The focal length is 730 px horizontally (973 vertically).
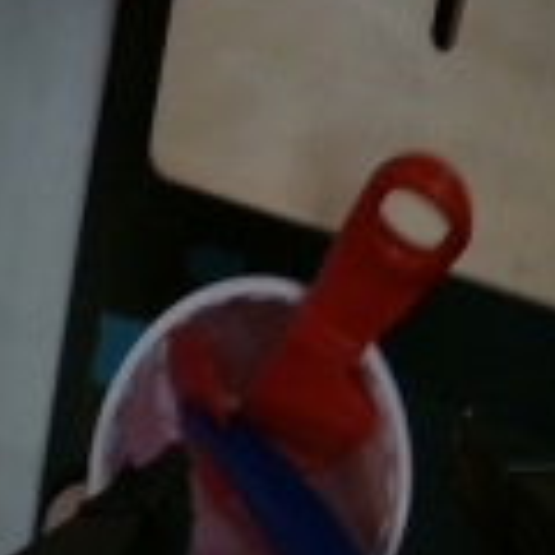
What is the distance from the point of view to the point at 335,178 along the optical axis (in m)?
0.225

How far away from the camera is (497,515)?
12.0 cm

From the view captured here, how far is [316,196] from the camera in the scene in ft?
0.739

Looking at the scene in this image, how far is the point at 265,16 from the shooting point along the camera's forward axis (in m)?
0.218

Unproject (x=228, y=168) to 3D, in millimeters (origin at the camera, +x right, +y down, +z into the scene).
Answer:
(-14, -24, 221)

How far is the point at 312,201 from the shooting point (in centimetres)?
22.5

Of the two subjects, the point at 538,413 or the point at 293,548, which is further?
the point at 538,413

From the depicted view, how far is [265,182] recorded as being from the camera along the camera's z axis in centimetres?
22.3

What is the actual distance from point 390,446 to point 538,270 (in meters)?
0.065

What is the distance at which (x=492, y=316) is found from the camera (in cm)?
35.3

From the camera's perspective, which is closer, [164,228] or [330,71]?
[330,71]

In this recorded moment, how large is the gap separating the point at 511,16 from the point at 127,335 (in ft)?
0.623

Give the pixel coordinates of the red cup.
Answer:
[316, 404]

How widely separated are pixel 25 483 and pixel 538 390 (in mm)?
250

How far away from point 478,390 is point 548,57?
0.157 metres

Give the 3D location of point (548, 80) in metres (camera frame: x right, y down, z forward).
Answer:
(0.085, -0.046, 0.231)

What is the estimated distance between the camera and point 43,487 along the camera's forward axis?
33.0 centimetres
